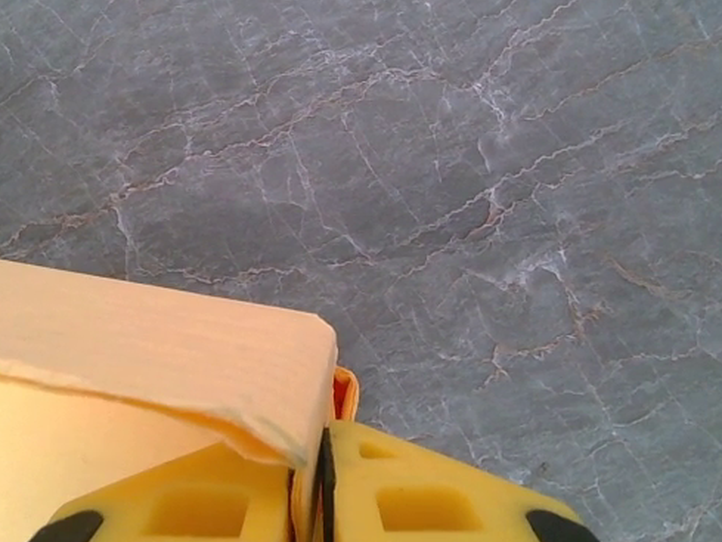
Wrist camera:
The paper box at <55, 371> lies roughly 4.4 cm from the fingertips.
